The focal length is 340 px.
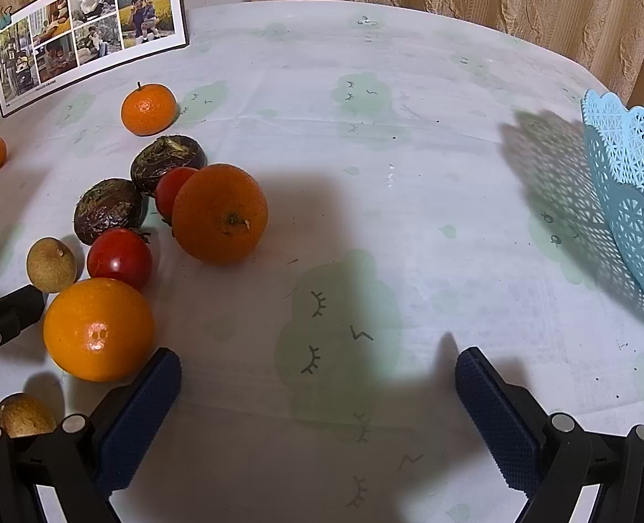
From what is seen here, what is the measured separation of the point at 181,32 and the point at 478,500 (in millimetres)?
474

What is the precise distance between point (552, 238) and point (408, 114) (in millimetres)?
124

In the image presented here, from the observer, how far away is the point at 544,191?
0.169 metres

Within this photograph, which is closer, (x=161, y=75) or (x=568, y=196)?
(x=568, y=196)

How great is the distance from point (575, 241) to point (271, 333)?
0.162 metres

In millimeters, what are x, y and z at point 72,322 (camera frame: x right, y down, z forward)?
(-81, 20, 87)

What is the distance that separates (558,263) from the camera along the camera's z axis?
13.8cm

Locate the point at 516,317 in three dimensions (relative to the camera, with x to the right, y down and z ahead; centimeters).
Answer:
(8.1, 2.3, 12.3)

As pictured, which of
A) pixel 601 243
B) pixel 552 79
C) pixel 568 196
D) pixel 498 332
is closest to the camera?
pixel 498 332

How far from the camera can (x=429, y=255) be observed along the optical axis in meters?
0.141

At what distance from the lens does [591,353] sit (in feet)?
0.364

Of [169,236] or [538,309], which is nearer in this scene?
[538,309]

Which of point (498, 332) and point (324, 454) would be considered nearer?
point (324, 454)

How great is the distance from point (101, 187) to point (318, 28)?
323 millimetres

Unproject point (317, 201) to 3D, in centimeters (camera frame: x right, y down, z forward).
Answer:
(-0.2, -2.8, 16.0)

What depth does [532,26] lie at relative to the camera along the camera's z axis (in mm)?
515

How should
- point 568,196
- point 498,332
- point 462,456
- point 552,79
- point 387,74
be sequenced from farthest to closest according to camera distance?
point 552,79 > point 387,74 > point 568,196 > point 498,332 > point 462,456

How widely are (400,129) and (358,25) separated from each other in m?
0.252

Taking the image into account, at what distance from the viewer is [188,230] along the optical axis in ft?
0.388

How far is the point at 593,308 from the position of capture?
0.123 metres

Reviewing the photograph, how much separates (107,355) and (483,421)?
117 millimetres

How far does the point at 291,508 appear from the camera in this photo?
0.085m

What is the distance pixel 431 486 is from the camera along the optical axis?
0.288 ft
